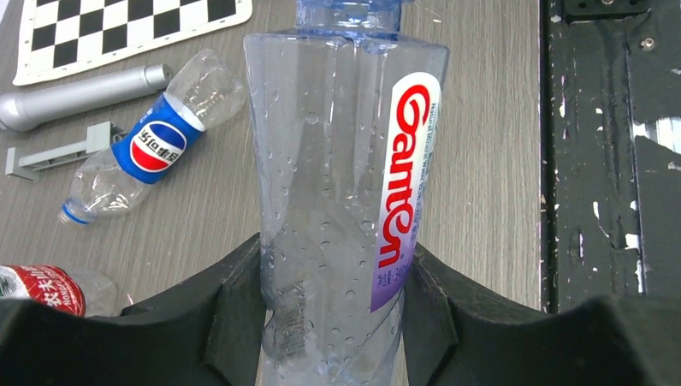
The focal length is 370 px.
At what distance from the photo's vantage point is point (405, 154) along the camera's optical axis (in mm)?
90

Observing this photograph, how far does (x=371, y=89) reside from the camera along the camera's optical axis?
0.082 metres

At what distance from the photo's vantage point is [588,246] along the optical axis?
0.296 metres

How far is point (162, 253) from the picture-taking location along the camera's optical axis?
0.373 metres

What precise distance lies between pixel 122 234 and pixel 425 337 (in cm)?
38.7

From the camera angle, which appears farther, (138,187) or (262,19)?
(262,19)

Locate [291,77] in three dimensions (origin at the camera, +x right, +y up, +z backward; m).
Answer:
(-0.011, 0.026, -0.083)

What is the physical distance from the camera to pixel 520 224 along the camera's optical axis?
312mm

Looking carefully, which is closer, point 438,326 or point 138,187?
point 438,326

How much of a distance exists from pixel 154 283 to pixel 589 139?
16.81 inches

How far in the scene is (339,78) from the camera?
0.081 m

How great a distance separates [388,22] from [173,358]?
0.086m

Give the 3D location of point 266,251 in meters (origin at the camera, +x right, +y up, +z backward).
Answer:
(-0.022, -0.017, -0.108)

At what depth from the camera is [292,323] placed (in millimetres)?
106

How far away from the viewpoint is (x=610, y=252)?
0.955 feet

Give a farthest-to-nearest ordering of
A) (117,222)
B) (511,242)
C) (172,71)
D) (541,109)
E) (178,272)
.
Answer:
(172,71), (117,222), (178,272), (541,109), (511,242)

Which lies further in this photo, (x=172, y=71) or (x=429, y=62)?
(x=172, y=71)

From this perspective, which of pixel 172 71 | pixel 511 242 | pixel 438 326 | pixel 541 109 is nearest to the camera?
pixel 438 326

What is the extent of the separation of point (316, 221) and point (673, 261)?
321 millimetres

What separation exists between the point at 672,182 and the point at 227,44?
17.71 inches

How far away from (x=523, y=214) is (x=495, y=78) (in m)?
0.132

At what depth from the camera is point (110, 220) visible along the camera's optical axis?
15.58 inches

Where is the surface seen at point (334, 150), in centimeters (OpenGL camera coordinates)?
(-0.2, 1.0, -8.7)
